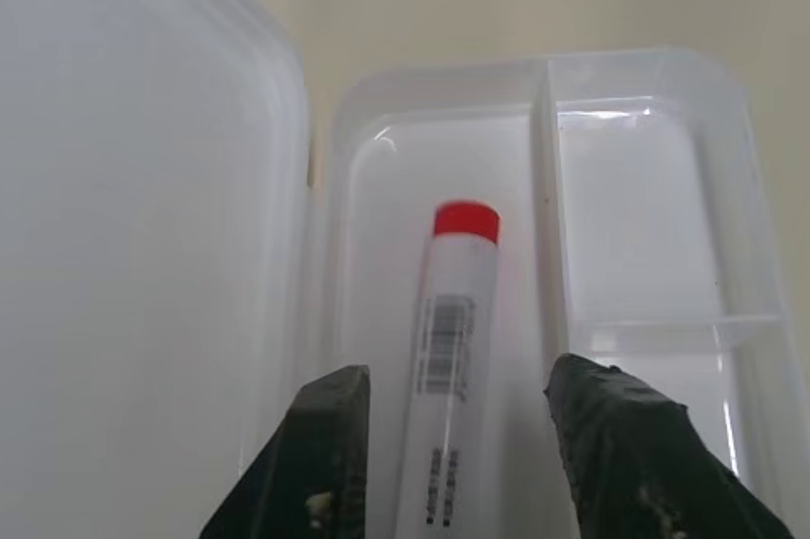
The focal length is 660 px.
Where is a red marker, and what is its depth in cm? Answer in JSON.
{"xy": [448, 408], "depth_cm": 11.6}
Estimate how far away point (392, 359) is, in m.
0.133
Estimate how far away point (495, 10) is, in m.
0.160
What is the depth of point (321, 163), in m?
0.150
